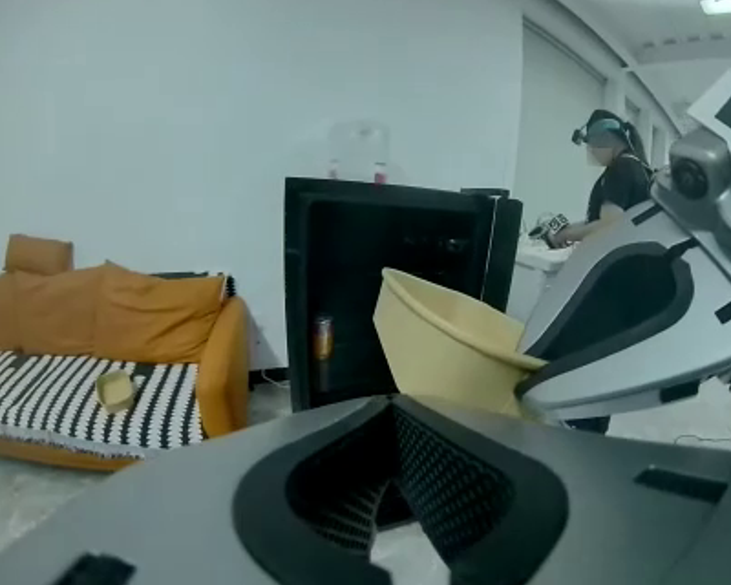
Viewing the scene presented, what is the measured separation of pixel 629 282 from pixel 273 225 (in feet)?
4.282

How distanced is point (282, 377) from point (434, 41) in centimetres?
208.1

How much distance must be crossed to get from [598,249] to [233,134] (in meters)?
1.347

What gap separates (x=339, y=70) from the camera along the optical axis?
1.075 metres

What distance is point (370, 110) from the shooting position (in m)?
1.188

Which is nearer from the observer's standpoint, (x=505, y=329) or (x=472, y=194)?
(x=505, y=329)

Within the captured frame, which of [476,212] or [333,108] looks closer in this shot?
[476,212]

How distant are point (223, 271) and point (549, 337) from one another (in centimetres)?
135.4

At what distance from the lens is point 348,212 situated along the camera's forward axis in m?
0.483

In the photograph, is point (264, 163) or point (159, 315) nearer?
point (159, 315)

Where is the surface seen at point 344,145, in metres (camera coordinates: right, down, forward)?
(-0.094, -0.617, 1.063)

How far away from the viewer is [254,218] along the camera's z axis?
119.9 centimetres

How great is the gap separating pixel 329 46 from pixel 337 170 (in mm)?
657

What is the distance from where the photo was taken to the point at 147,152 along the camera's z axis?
94.1cm

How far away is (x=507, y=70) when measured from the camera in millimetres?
1336

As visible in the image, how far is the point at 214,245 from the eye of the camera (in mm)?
1180

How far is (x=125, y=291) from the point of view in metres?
0.925

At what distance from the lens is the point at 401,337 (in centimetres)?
15.3

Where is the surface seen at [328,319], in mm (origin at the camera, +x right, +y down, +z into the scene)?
(-99, 71, 729)

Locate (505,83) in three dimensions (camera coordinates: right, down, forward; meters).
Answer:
(0.899, -1.349, 1.365)

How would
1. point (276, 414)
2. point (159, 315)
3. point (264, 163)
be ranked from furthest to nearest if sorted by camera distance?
point (276, 414)
point (264, 163)
point (159, 315)

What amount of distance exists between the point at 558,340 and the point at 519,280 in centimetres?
130.0

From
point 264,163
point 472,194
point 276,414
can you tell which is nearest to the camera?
point 472,194
